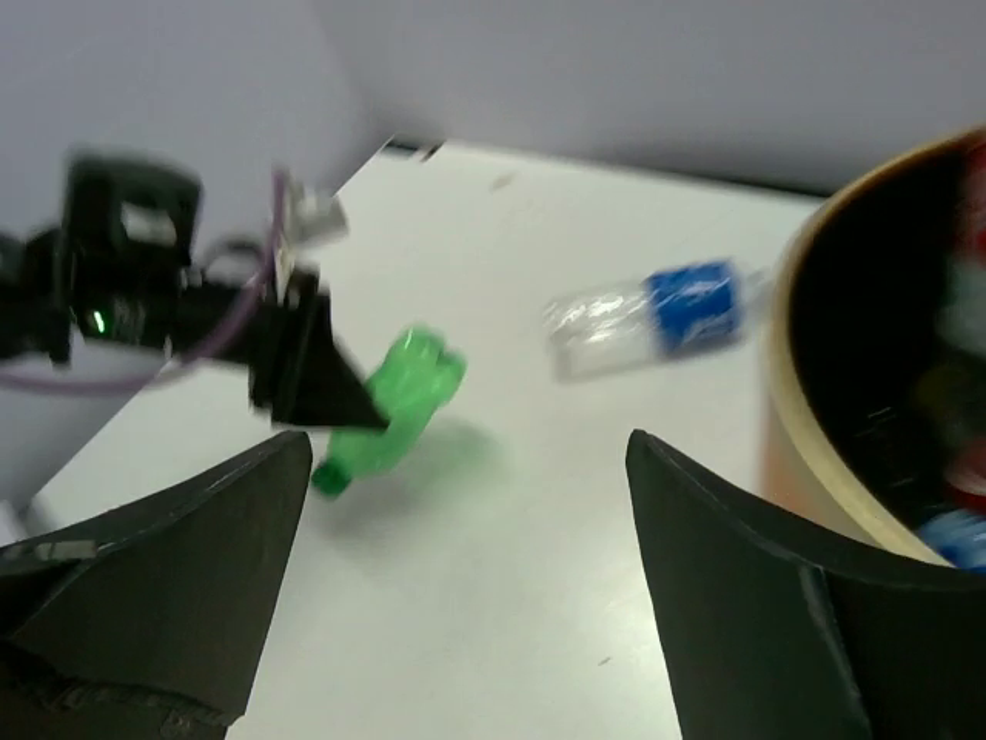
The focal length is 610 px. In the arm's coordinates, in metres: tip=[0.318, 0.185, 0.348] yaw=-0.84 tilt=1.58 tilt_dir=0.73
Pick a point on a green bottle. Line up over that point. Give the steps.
Green bottle: pixel (419, 376)
Spot straight below the gripper: (643, 711)
Gap right in the picture ≈ -0.125 m
Gap up in the picture ≈ 0.219 m
Picture right, in the arm's axes = (cos(yaw), sin(yaw)) = (cos(-0.84), sin(-0.84)) = (0.667, -0.745)
Picture up, in the arm's axes = (-sin(yaw), cos(yaw)) = (0.745, 0.667)
Move = gap right · picture right + gap up · picture up = -0.125 · (0.667, -0.745) + 0.219 · (0.745, 0.667) = (0.080, 0.239) m
Target = tip + move = (0.318, 0.185) + (0.080, 0.239) = (0.398, 0.424) m
Distance to move = √(0.080² + 0.239²) = 0.252 m
Lined up before the move (within 0.02 m)? 0.252 ≥ 0.02, so no
